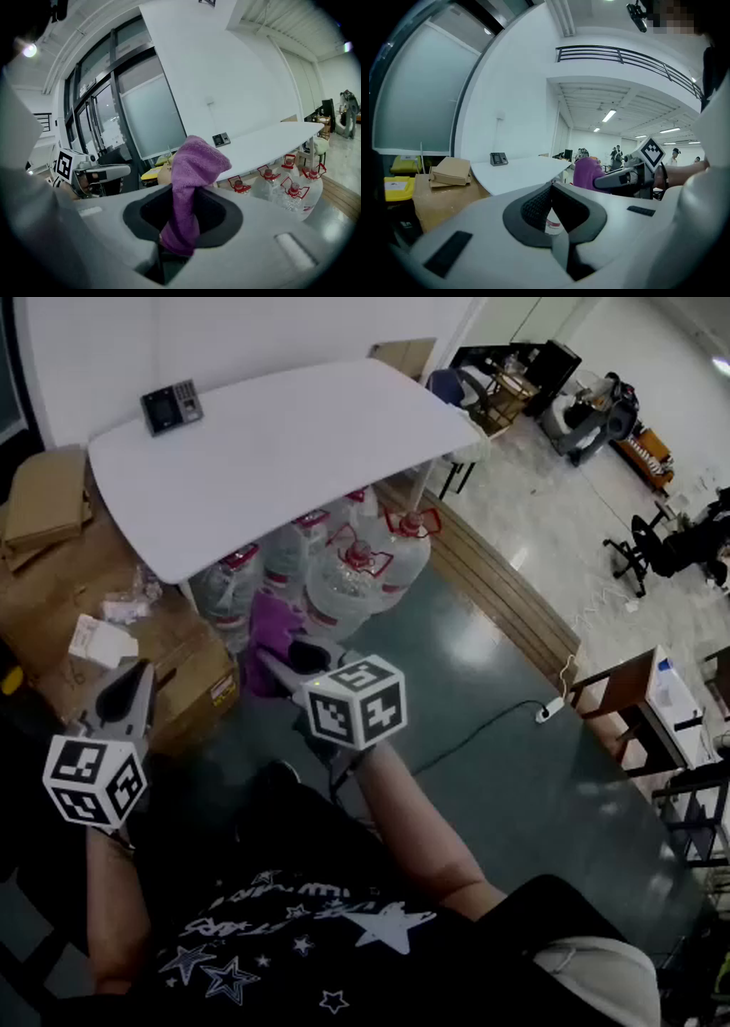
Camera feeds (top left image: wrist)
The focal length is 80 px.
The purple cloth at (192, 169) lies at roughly 10 centimetres from the camera.
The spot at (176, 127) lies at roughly 133 centimetres from the camera.
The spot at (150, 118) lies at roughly 135 centimetres from the camera.
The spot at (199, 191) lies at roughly 8 centimetres from the camera.
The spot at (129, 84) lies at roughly 127 centimetres from the camera.
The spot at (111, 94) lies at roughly 127 centimetres from the camera.
